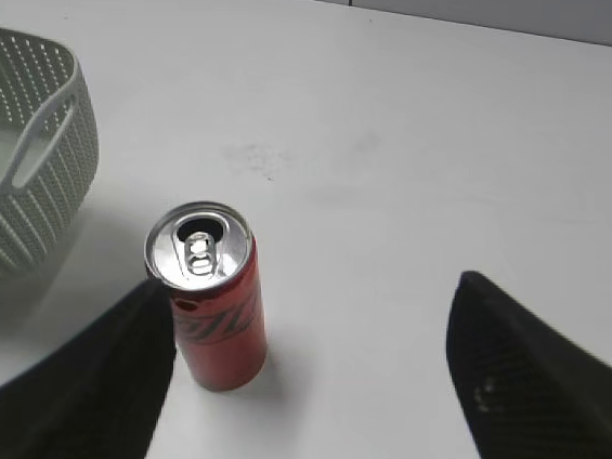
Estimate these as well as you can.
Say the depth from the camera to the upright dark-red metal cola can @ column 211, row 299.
~0.255 metres.
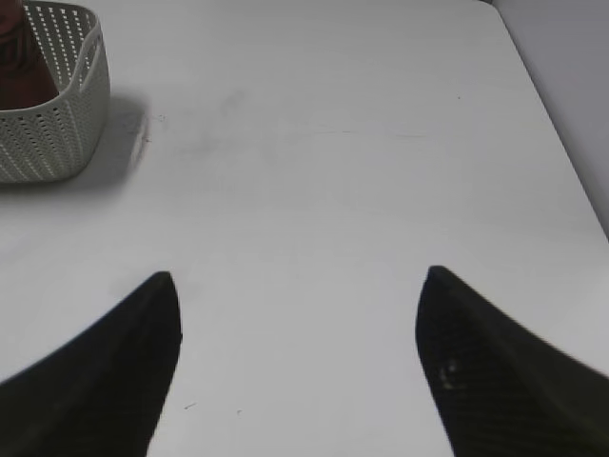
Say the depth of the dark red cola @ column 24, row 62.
~0.342 metres.
